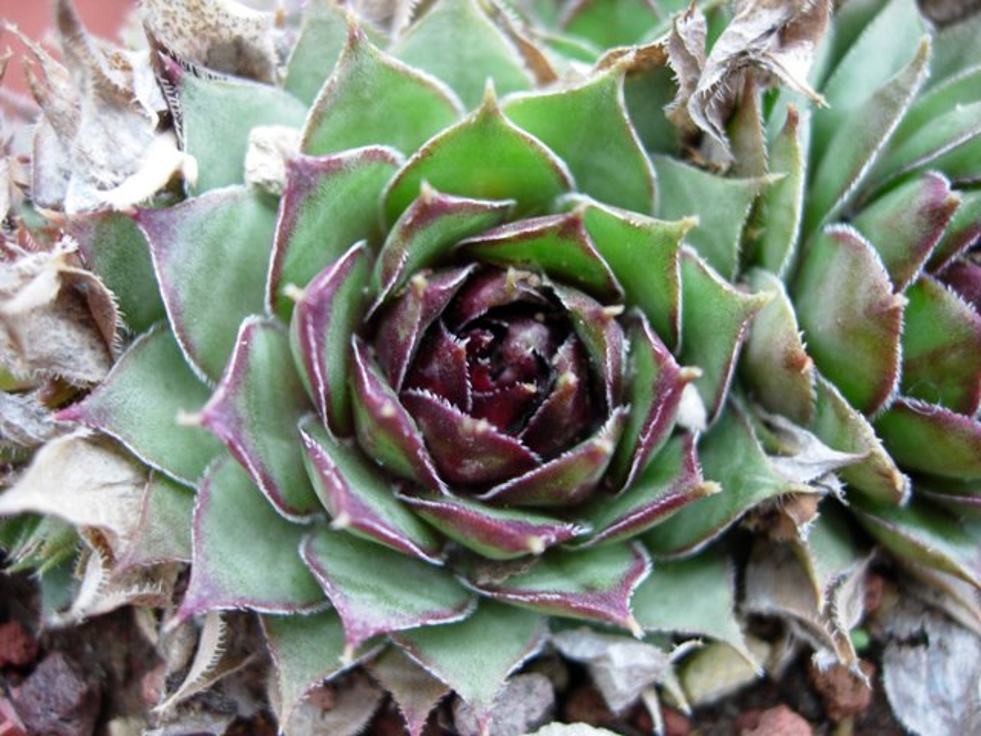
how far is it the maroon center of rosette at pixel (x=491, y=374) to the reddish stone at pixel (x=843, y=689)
5.4 centimetres

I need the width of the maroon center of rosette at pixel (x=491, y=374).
2.2 centimetres

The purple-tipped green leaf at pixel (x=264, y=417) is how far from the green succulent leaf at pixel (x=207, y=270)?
1.6 centimetres

